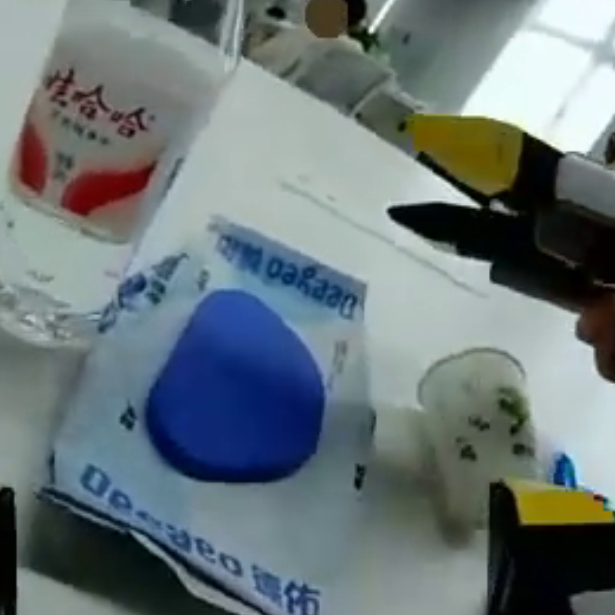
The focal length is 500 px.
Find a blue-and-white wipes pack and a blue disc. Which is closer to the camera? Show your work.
Blue-and-white wipes pack: pixel (251, 547), depth ~ 15.9 cm
Blue disc: pixel (237, 396), depth ~ 20.2 cm
Comparison: 15.9 < 20.2
Answer: blue-and-white wipes pack
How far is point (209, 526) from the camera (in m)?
0.16
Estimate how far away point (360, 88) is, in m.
2.11
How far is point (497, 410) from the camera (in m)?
0.22
